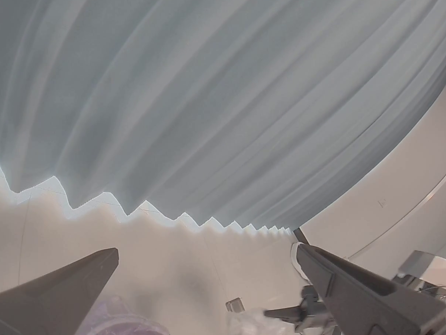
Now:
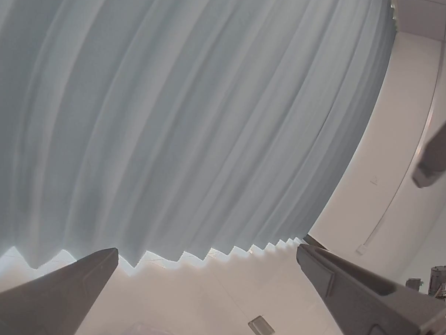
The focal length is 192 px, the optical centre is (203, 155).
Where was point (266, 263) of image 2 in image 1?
[255, 244]
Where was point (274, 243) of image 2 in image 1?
[268, 227]
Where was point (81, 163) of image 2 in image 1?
[98, 80]
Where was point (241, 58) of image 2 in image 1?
[330, 17]
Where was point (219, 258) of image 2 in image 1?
[215, 228]
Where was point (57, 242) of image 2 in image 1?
[47, 168]
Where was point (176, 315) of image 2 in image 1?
[159, 279]
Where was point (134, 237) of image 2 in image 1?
[136, 183]
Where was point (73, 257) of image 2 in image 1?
[62, 189]
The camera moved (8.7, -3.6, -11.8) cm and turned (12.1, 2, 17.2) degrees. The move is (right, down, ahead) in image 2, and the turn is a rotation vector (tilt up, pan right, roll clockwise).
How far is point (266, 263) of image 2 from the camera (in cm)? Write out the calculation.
In image 1: (255, 244)
Lens distortion: too large to triangulate
Depth ≈ 126.3 cm
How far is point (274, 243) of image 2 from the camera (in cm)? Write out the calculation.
In image 1: (268, 227)
Lens distortion: too large to triangulate
Depth ≈ 149.8 cm
